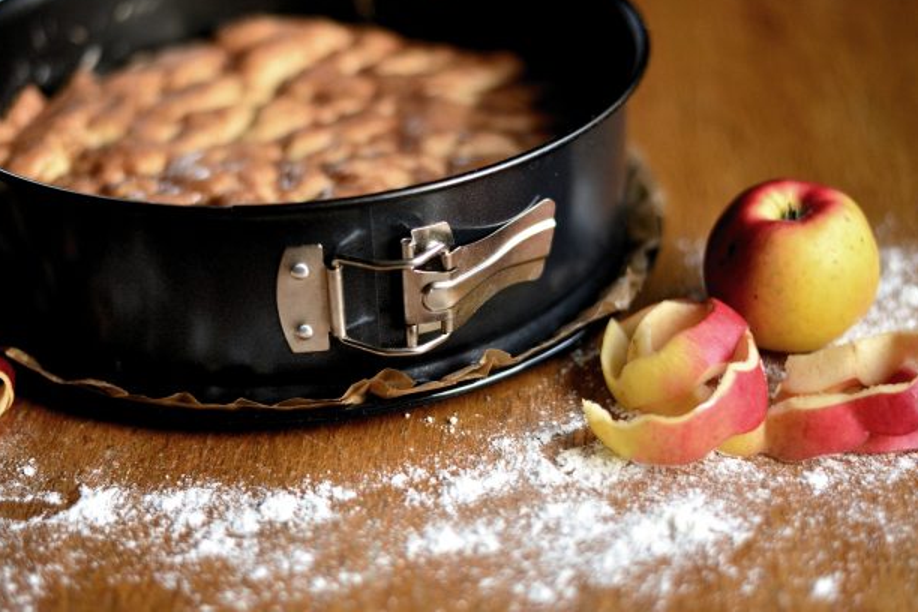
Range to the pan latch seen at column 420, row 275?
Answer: It's roughly 62 cm from the lens.
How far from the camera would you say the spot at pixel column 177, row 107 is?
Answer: It's 79 cm away.
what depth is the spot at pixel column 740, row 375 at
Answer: I'd estimate 62 cm.
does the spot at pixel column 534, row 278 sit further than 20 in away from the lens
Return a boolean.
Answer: True
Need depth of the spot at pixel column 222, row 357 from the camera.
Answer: I'd say 64 cm.
